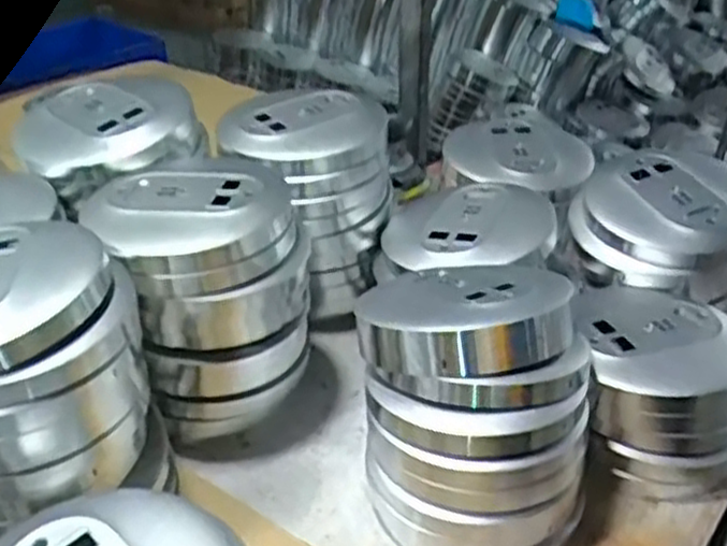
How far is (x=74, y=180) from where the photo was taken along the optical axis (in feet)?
1.959

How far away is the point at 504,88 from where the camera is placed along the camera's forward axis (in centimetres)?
143.8

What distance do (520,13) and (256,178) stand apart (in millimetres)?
1054

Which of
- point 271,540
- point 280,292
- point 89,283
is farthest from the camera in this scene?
point 280,292

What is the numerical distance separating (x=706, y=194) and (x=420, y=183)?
32.3 centimetres

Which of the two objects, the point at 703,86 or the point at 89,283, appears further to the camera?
the point at 703,86

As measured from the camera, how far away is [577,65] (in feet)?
4.745

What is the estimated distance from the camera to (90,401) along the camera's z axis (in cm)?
46.3

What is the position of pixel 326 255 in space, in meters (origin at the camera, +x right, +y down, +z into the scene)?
(-0.030, -0.015, 0.664)

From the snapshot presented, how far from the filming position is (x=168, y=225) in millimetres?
506

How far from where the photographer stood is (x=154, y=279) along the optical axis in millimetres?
503

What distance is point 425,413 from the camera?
1.529ft

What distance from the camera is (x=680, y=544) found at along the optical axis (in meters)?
0.506

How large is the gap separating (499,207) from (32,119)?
36.6cm

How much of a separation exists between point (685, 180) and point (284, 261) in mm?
331

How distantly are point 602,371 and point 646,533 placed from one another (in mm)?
106

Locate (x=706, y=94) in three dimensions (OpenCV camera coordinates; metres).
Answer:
(0.631, -0.330, 1.471)

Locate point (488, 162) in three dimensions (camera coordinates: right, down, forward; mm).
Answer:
(109, -96, 701)

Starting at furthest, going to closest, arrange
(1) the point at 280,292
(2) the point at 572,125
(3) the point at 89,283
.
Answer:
(2) the point at 572,125 → (1) the point at 280,292 → (3) the point at 89,283

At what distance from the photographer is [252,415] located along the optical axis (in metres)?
0.577

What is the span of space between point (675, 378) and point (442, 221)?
210mm

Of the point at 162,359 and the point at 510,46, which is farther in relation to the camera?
the point at 510,46

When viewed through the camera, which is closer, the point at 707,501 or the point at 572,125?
the point at 707,501
